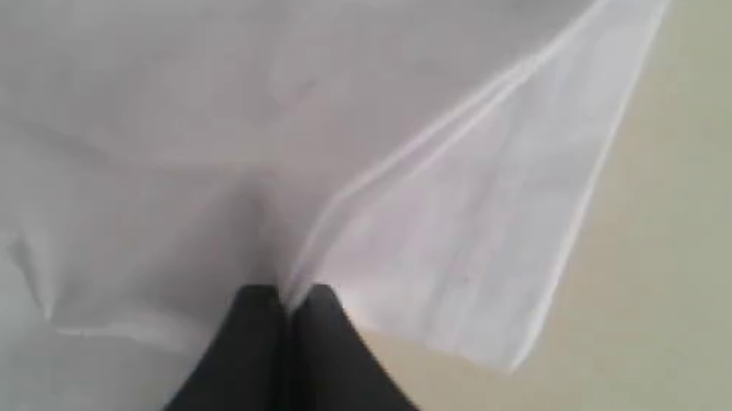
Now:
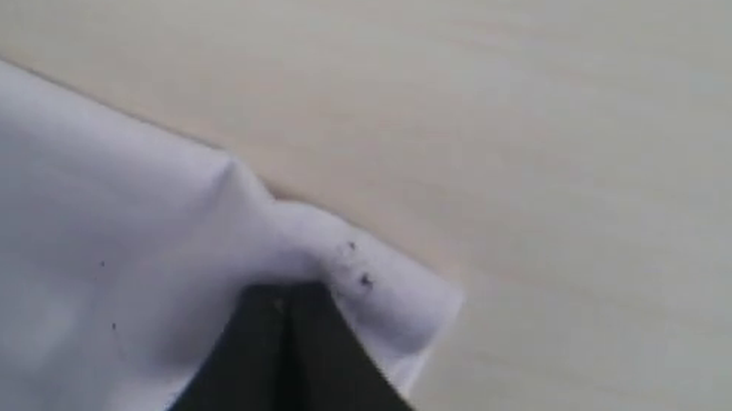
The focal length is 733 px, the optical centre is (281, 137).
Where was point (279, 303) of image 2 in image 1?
on the gripper
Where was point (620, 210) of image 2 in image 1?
out of view
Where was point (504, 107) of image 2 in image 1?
out of view
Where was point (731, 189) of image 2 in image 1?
out of view
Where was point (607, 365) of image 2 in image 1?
out of view
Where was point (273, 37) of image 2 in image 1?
[525, 369]
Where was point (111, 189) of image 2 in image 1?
out of view
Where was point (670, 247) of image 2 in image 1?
out of view
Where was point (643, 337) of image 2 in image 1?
out of view
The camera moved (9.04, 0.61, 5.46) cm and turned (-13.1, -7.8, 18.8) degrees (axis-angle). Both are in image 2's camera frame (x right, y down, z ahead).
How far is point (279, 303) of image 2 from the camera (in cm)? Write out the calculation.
Match in image 1: it moves with the camera, so can't triangulate
Depth ≈ 10.9 cm
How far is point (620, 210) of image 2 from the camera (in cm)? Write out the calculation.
Match in image 1: out of view, so can't triangulate
Depth ≈ 10.6 cm
